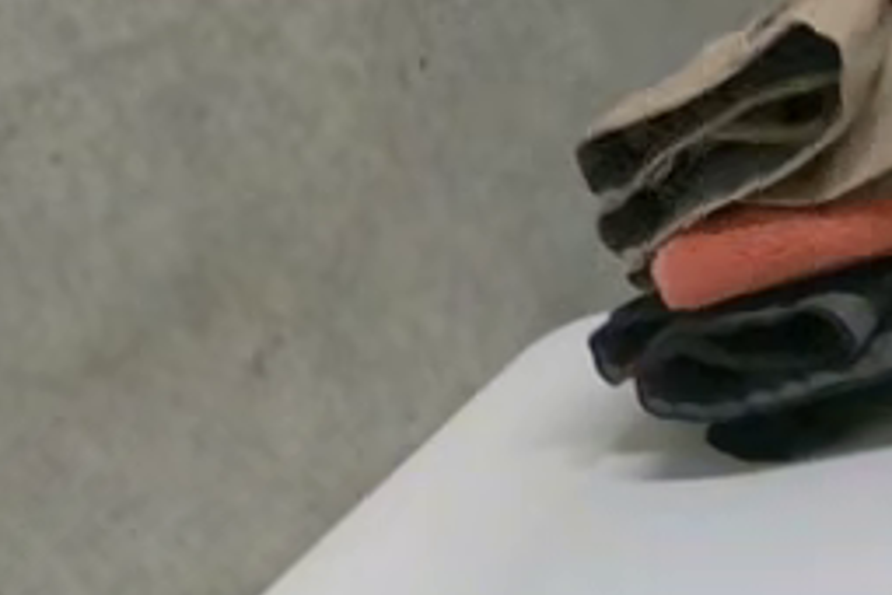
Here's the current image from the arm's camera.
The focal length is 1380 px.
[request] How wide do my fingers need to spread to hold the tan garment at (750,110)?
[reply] 2.5 inches
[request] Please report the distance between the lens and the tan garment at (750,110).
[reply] 22.6 inches
